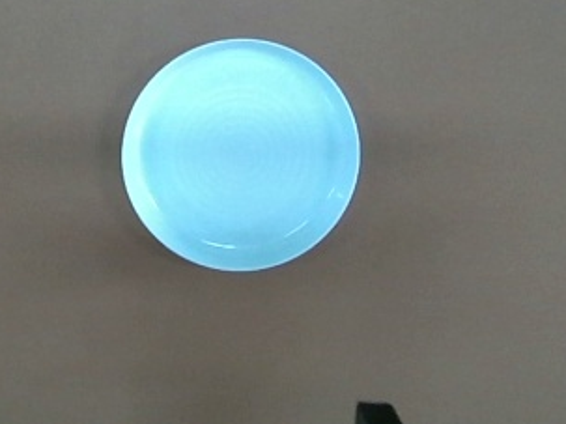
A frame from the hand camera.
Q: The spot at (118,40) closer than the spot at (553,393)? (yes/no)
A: Yes.
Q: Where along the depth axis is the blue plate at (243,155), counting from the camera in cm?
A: 57.8 centimeters.
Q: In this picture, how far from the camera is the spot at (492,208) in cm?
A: 61.8 centimeters.
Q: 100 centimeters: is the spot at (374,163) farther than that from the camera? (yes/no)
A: No.
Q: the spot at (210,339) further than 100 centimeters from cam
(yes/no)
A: No.
